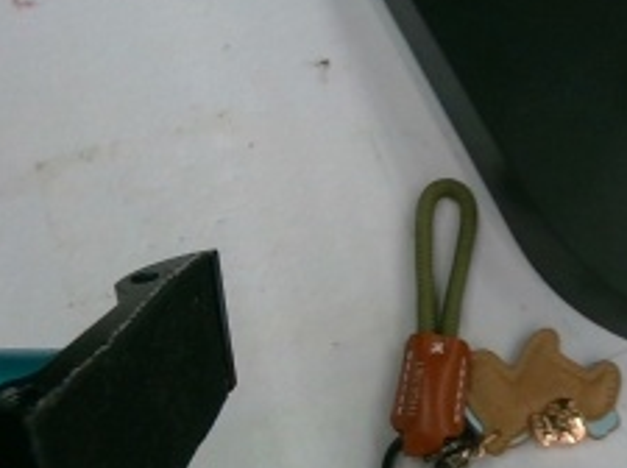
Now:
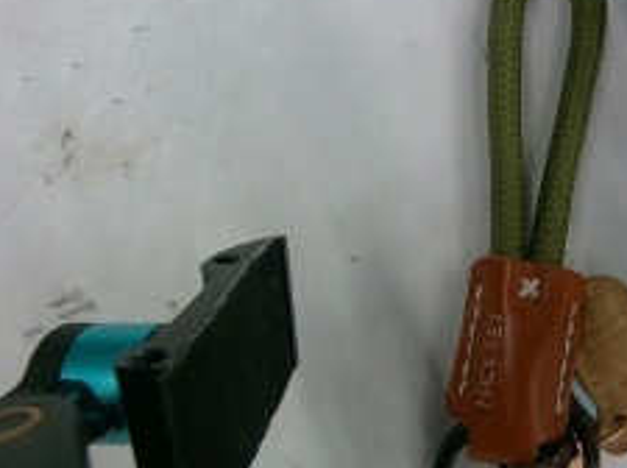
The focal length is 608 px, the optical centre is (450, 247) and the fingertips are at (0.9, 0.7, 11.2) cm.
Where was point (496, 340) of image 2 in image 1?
[418, 377]
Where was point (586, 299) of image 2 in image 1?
[472, 361]
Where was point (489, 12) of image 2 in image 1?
[414, 213]
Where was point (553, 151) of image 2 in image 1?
[450, 279]
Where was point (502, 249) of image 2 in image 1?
[423, 330]
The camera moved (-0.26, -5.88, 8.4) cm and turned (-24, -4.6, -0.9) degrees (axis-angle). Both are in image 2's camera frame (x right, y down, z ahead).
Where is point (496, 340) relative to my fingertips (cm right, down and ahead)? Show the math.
Match in image 1: (418, 377)
Lens distortion: small
Without the rotation = (418, 377) rotated by (24, 4.6, 0.9) degrees = (468, 118)
Disparity in y = 118 - 340 = -222 px
Pixels from centre = 118 - 247 = -129 px
Depth = (focal length × move down - pixels from centre × move ahead) / disparity = (608 × (-5.88) - (-129) × 8.4) / (-222) = (-3575.04 - (-1083.6)) / (-222) = -2491.44 / (-222) = 11.2 cm
Right of the camera = (x - centre x) × depth / focal length = (496 - 450) × 11.2 / 608 = 0.8 cm
Down from the camera = (y - centre y) × depth / focal length = (340 - 247) × 11.2 / 608 = 1.7 cm
From the fingertips = (right, down, depth) - fingertips = (0.8, 1.7, 11.2) - (0.9, 0.7, 11.2) = (-0.1, 1.0, 0.0) cm
Would the fingertips close on that exact spot? maybe
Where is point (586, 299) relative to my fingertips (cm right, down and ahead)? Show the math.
Match in image 1: (472, 361)
Lens distortion: small
Without the rotation = (472, 361) rotated by (24, 4.6, 0.9) degrees = (523, 103)
Disparity in y = 103 - 299 = -196 px
Pixels from centre = 103 - 247 = -144 px
Depth = (focal length × move down - pixels from centre × move ahead) / disparity = (608 × (-5.88) - (-144) × 8.4) / (-196) = (-3575.04 - (-1209.6)) / (-196) = -2365.44 / (-196) = 12.1 cm
Right of the camera = (x - centre x) × depth / focal length = (586 - 450) × 12.1 / 608 = 2.7 cm
Down from the camera = (y - centre y) × depth / focal length = (299 - 247) × 12.1 / 608 = 1.0 cm
From the fingertips = (right, down, depth) - fingertips = (2.7, 1.0, 12.1) - (0.9, 0.7, 11.2) = (1.8, 0.3, 0.9) cm
Would the fingertips close on that exact spot? maybe
